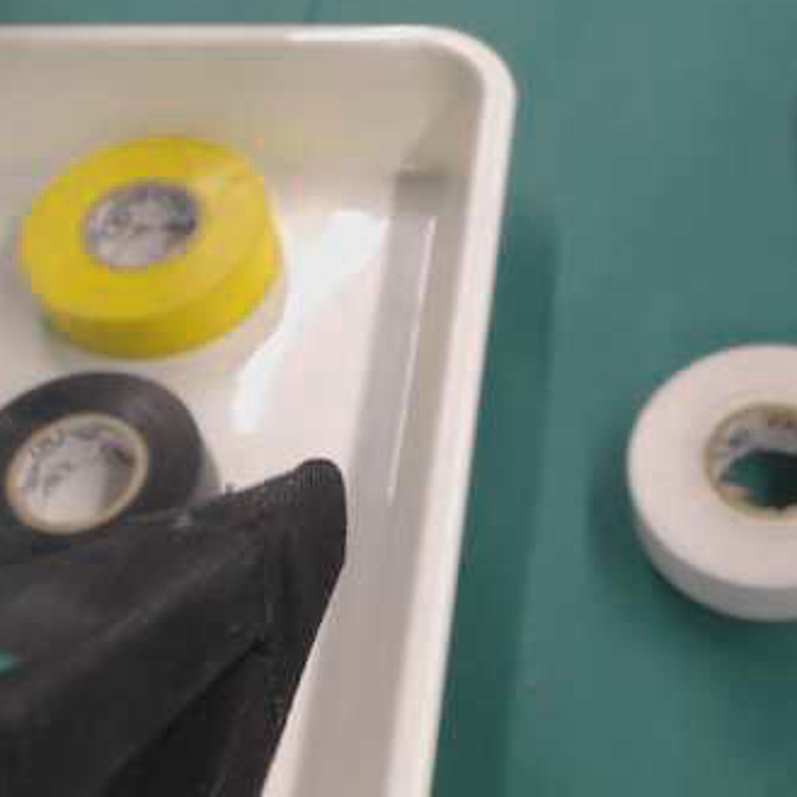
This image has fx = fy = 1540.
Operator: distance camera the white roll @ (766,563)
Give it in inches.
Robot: approx. 15.4 in
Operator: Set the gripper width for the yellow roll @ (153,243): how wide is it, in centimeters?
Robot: approx. 7.3 cm
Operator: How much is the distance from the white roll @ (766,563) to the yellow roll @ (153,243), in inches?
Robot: approx. 8.1 in
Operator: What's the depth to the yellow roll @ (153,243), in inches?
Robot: approx. 18.0 in
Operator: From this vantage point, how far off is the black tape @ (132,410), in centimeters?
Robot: approx. 42.1 cm
